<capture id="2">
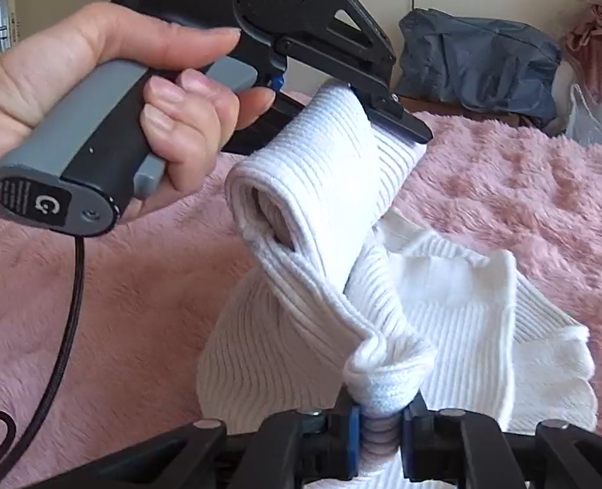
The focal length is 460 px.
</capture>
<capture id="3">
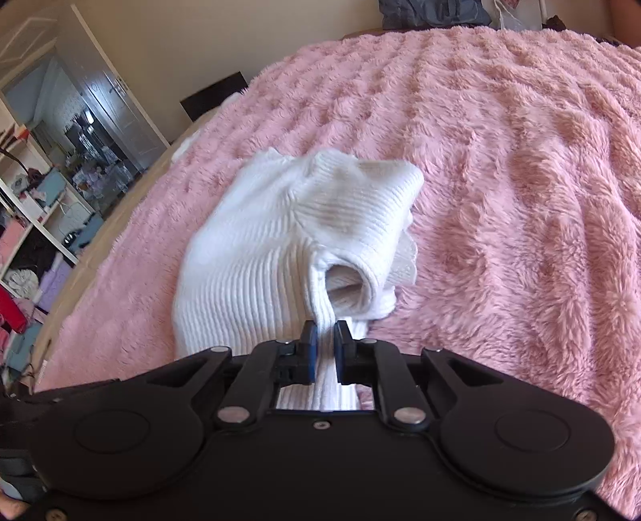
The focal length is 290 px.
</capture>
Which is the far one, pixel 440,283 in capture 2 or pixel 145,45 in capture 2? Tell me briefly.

The farther one is pixel 440,283 in capture 2.

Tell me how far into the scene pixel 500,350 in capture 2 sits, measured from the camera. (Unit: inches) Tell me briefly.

Its depth is about 10.8 inches.

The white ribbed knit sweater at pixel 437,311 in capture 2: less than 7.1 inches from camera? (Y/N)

N

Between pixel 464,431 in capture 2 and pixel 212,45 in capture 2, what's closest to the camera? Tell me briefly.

Closer: pixel 464,431 in capture 2

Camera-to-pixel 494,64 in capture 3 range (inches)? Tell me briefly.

Somewhere near 13.4 inches.

